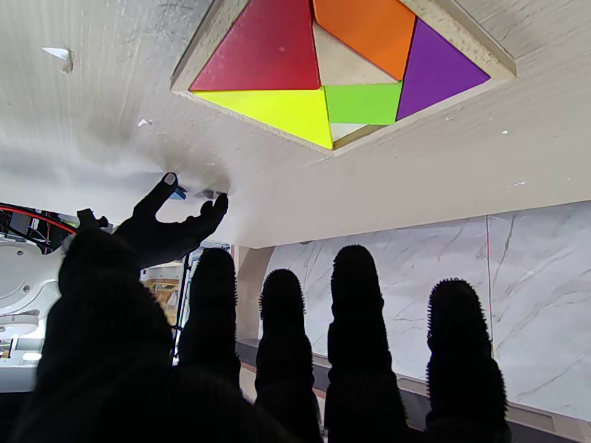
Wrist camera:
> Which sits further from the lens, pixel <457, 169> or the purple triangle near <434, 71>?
pixel <457, 169>
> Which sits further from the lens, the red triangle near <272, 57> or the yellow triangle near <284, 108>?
the yellow triangle
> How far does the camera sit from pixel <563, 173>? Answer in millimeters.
approximately 342 mm
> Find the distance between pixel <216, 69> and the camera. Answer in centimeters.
approximately 21.4 cm
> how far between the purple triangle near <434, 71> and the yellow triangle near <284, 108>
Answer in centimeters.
approximately 10.4 cm
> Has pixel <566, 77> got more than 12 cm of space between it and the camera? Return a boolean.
true
